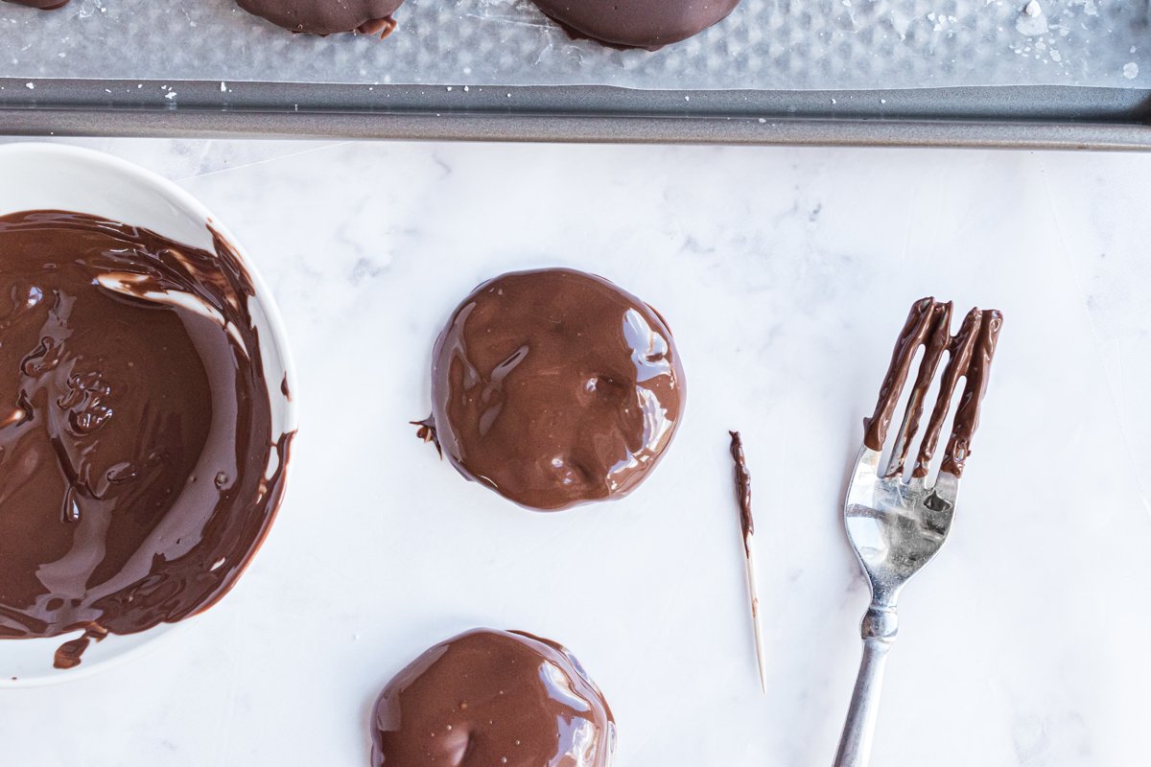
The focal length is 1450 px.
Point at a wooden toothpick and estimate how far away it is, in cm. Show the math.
Pixel: (748, 555)
Edge pixels: (737, 431), (764, 691)
Span in the image = sqrt((764 - 737)^2 + (691 - 431)^2) = 261 px
Physical span ≈ 6.6 cm
Distance = focal length * physical span / span in the image = 1450 * 6.6 / 261 = 36.7 cm
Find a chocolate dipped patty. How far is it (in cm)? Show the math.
Pixel: (554, 388)
Edge pixels: (433, 375), (681, 400)
Span in the image = sqrt((681 - 433)^2 + (400 - 375)^2) = 249 px
Physical span ≈ 6.1 cm
Distance = focal length * physical span / span in the image = 1450 * 6.1 / 249 = 35.5 cm
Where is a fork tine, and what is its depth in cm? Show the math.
Pixel: (921, 386)
Edge pixels: (891, 476), (949, 301)
Span in the image = sqrt((949 - 891)^2 + (476 - 301)^2) = 184 px
Physical span ≈ 4.5 cm
Distance = focal length * physical span / span in the image = 1450 * 4.5 / 184 = 35.5 cm
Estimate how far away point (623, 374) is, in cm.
35.2
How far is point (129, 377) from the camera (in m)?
0.340
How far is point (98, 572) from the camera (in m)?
0.342
